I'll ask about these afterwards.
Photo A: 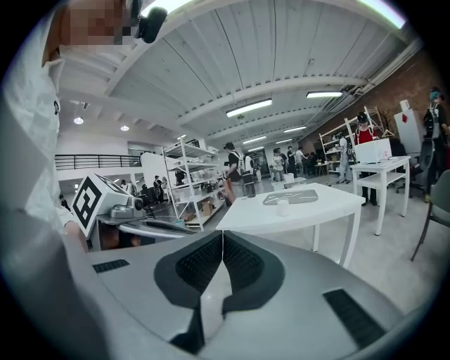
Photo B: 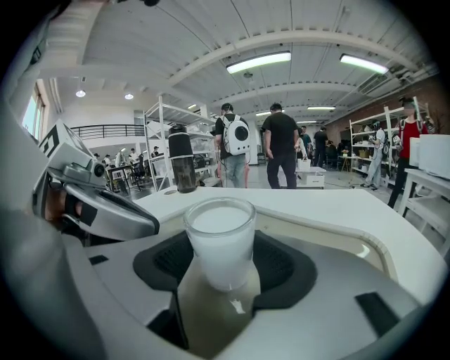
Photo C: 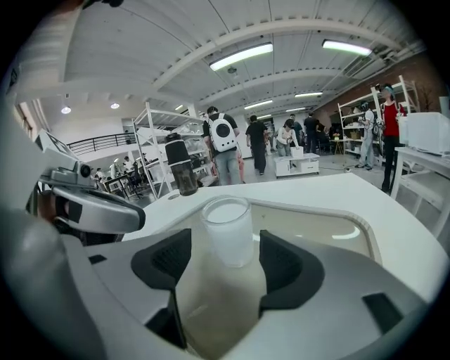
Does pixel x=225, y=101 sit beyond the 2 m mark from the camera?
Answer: Yep.
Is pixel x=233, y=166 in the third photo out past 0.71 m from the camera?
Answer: Yep.
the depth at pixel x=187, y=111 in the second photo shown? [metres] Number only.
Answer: 1.93
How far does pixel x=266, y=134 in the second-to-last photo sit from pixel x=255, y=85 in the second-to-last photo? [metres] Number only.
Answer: 2.36
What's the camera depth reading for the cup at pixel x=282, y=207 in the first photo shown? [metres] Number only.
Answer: 0.47
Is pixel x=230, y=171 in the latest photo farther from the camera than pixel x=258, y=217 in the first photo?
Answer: Yep.
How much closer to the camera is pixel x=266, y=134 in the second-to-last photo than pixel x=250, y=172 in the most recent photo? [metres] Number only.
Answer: 1.91
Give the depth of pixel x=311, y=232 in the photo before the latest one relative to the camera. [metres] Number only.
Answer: 0.13
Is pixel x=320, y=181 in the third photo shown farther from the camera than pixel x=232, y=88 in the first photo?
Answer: Nope.
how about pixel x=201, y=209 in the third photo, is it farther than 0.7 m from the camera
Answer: Nope.
